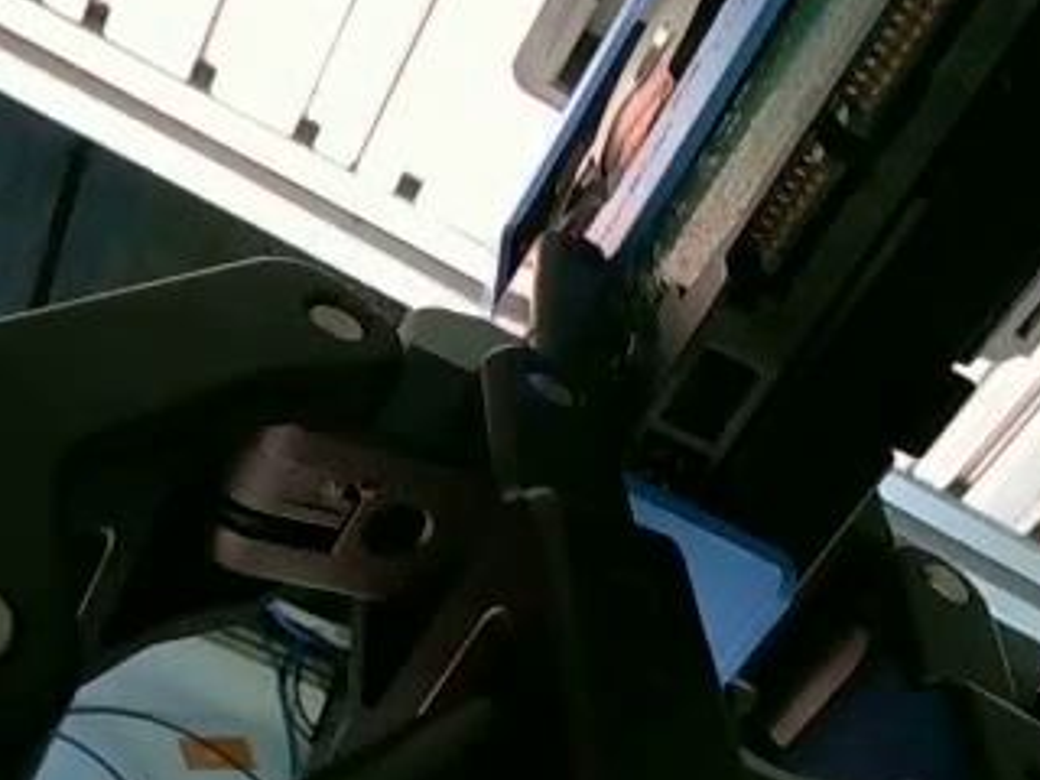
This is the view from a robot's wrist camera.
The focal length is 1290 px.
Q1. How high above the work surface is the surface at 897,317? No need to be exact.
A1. Its height is 32 centimetres.

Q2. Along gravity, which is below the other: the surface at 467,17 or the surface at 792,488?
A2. The surface at 467,17 is lower.

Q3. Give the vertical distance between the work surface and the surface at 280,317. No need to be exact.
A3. It's 34 centimetres up.

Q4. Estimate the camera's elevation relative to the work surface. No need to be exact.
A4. It's 44 centimetres up.

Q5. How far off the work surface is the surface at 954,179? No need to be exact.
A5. It's 31 centimetres up.

